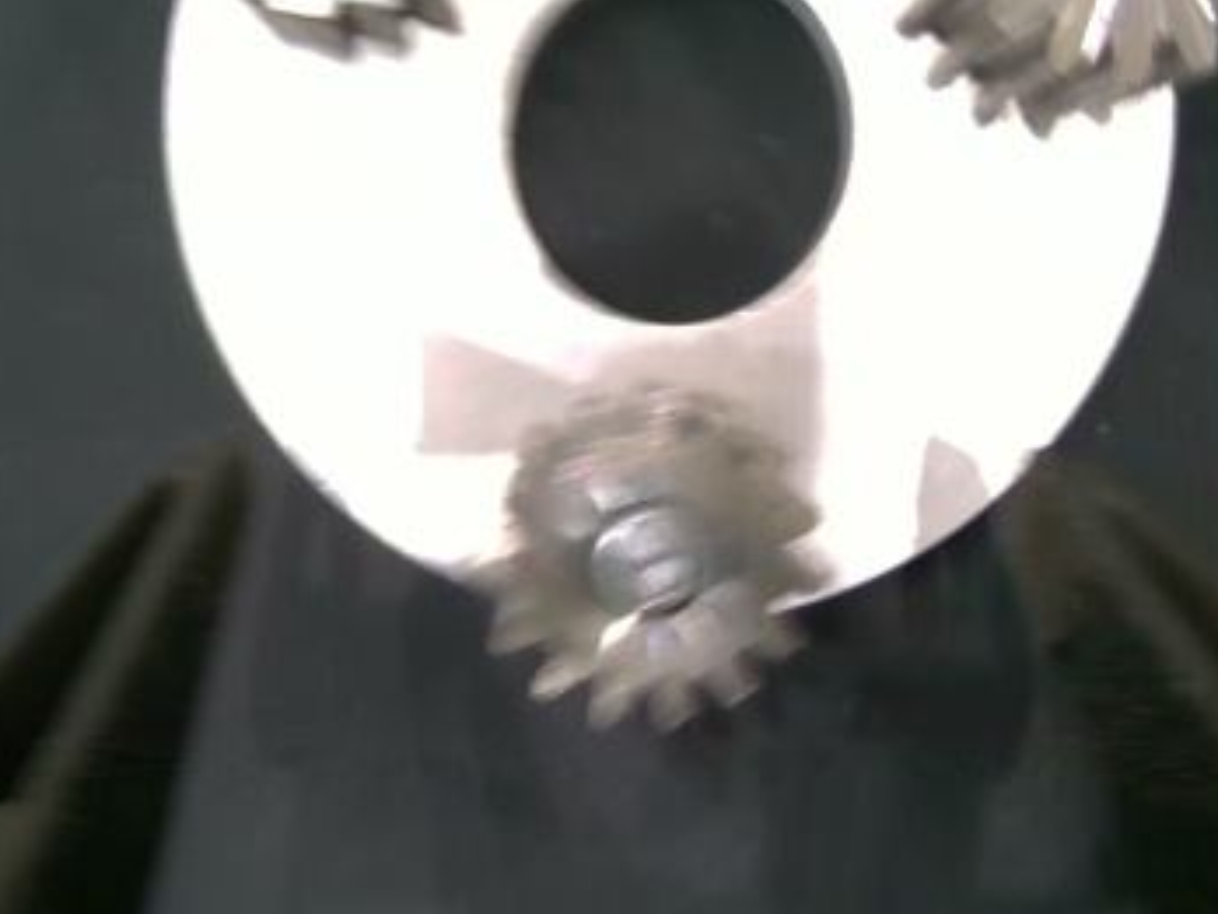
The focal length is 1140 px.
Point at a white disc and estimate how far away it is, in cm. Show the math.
Pixel: (414, 341)
Endpoints: (183, 241), (1153, 241)
Size in pixels = 1153 - 183 = 970 px
True size ≈ 13.4 cm
Depth = focal length × true size / size in pixels = 1140 × 13.4 / 970 = 15.7 cm
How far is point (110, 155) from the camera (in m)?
0.163
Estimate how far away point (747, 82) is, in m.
0.160
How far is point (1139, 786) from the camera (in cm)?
9.8
